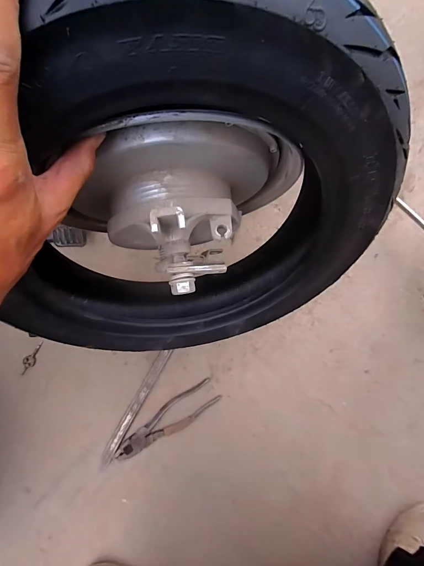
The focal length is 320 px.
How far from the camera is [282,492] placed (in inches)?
20.04

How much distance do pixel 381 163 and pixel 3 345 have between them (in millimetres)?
607

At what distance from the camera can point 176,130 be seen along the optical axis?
23.4 centimetres

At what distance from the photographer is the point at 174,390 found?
0.54 metres

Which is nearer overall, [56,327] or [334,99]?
[334,99]

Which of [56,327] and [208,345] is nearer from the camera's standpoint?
[56,327]

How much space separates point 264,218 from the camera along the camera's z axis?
0.56 meters

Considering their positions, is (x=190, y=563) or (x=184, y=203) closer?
(x=184, y=203)

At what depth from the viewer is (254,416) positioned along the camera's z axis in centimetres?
52.8

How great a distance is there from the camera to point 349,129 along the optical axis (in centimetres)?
19.9

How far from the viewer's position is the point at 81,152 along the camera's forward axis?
203 millimetres

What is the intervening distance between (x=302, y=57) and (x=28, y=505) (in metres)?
0.70

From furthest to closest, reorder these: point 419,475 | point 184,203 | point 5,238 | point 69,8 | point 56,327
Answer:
point 419,475
point 56,327
point 184,203
point 5,238
point 69,8

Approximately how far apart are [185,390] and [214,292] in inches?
7.62

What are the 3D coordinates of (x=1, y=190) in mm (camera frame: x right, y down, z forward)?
(-99, -44, 152)

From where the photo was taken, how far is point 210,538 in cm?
51.2

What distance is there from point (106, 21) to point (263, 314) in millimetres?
308

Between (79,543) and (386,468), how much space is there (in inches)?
19.71

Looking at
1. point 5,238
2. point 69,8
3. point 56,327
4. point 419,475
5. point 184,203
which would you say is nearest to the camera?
point 69,8

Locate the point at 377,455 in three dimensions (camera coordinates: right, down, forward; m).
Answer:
(0.253, 0.264, 0.493)

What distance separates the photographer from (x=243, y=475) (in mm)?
520

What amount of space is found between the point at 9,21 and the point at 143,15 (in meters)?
0.05

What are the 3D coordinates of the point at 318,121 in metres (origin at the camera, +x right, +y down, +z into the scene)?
(0.063, -0.096, 0.192)
